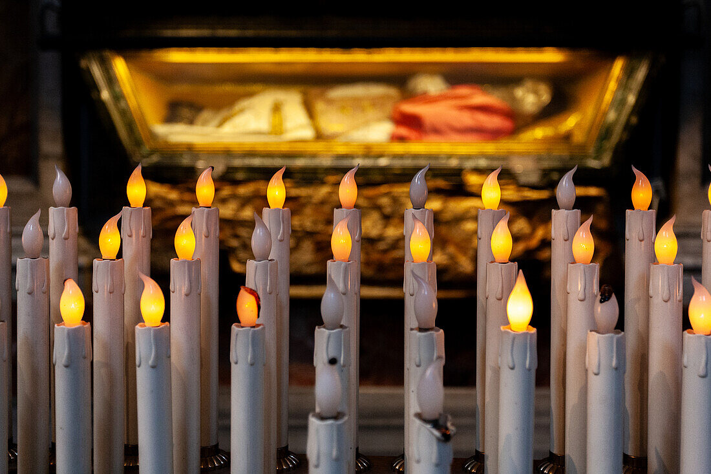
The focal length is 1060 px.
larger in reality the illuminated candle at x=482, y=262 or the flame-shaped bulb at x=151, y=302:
illuminated candle
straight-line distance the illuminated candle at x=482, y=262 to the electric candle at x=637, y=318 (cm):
12
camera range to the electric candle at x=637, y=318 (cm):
80
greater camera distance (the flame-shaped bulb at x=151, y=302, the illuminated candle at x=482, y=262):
illuminated candle
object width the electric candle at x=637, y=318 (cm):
2
